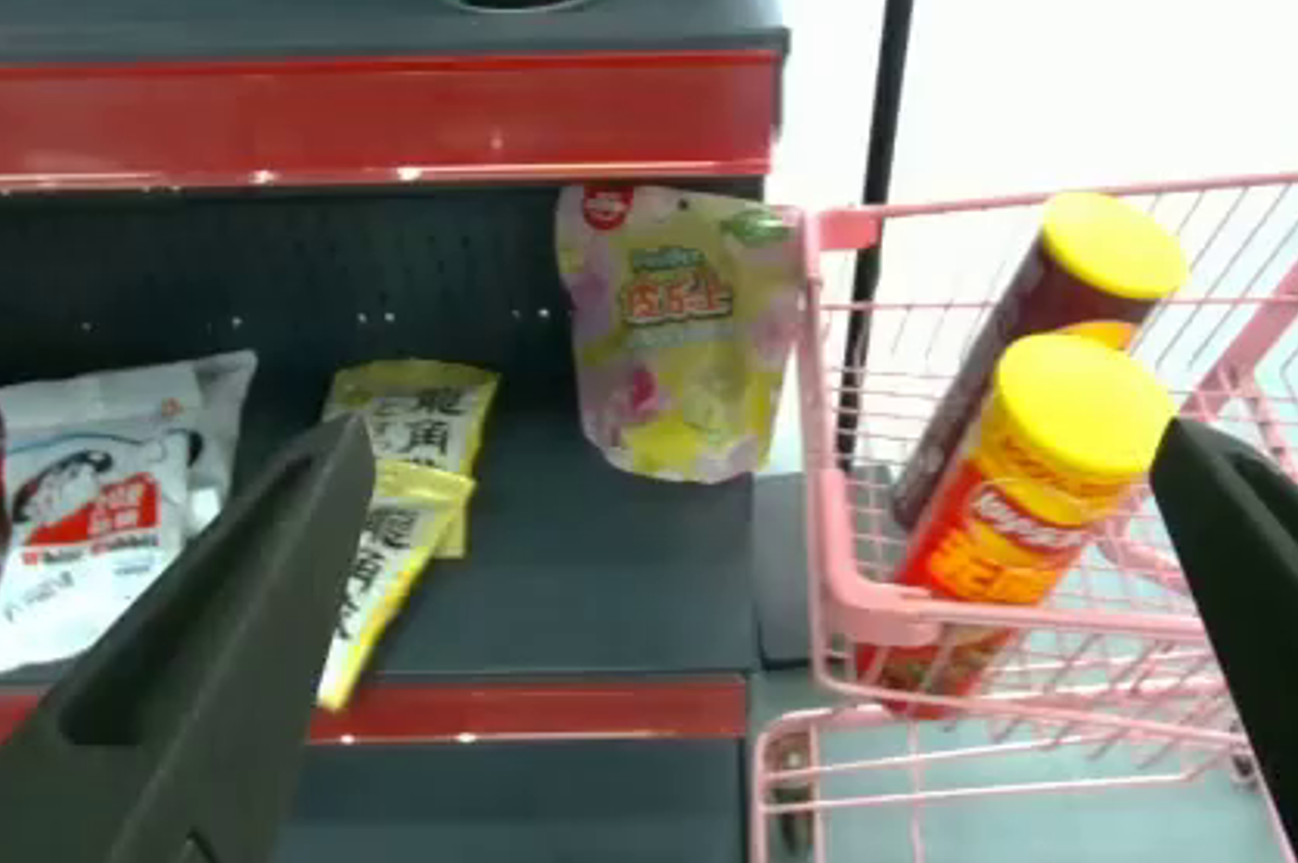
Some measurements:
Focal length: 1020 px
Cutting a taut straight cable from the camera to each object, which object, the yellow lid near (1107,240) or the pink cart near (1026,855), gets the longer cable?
the pink cart
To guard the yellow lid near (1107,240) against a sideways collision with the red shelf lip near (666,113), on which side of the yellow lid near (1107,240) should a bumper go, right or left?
left
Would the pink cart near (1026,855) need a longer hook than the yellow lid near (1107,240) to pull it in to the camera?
yes
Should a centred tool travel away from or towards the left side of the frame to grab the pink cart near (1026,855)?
away from
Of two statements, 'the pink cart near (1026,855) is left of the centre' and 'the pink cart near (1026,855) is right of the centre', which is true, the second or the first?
the second
